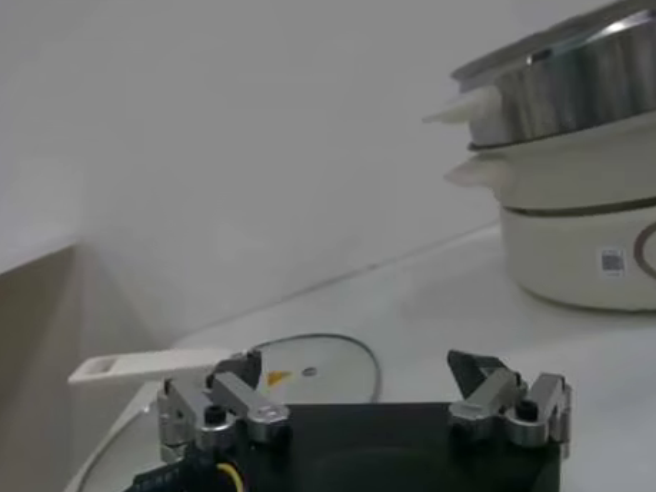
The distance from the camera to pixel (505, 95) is 35.3 cm.
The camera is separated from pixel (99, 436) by 79.9 cm.
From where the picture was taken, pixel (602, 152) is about 31.1 cm away.
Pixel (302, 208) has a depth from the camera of 71.2 cm.
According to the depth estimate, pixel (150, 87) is 67.0 cm from the camera.
